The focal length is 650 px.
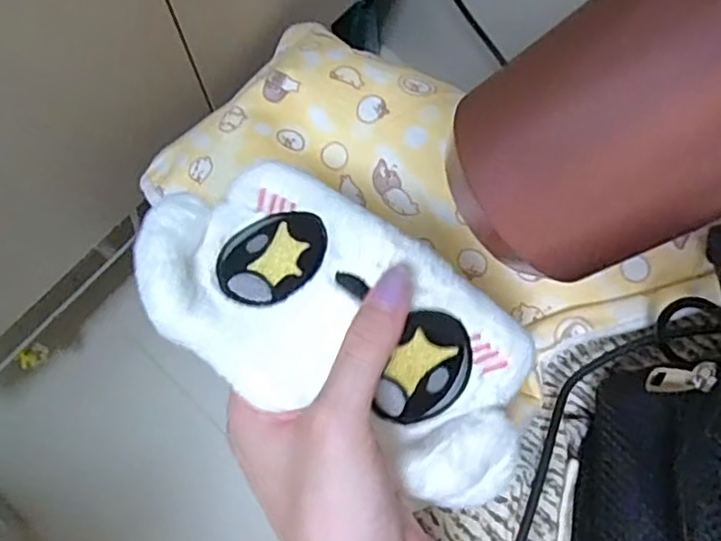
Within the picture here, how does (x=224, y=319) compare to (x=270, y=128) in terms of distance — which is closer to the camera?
(x=224, y=319)

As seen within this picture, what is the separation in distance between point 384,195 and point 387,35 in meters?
0.465

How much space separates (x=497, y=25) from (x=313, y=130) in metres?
0.388

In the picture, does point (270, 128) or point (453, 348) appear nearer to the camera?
point (453, 348)

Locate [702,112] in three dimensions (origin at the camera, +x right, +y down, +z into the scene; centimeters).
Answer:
(9.0, -4.1, 17.3)

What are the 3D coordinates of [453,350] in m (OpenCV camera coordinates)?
(0.038, 0.033, 0.267)

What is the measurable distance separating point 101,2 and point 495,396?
0.529 meters

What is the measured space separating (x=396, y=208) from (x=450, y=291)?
0.167 m

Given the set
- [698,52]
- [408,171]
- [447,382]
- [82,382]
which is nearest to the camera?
[698,52]

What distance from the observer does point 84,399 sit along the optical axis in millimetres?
932

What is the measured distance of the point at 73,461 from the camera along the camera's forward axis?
0.911 metres

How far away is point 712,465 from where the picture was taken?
0.274 metres

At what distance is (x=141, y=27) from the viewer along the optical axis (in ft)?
2.025

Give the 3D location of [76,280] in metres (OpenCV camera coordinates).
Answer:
(-0.329, 0.012, 0.734)

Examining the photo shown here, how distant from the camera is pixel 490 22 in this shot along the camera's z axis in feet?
2.345

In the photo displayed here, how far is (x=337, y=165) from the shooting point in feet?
1.389

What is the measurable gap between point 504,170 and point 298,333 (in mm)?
99

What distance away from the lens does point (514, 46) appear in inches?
28.72

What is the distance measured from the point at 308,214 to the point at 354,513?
0.126 metres

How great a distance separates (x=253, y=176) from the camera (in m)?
0.303

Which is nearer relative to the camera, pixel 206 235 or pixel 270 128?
pixel 206 235

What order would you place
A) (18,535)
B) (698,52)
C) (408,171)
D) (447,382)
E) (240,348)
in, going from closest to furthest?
(698,52), (240,348), (447,382), (408,171), (18,535)

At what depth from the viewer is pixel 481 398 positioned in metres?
0.278
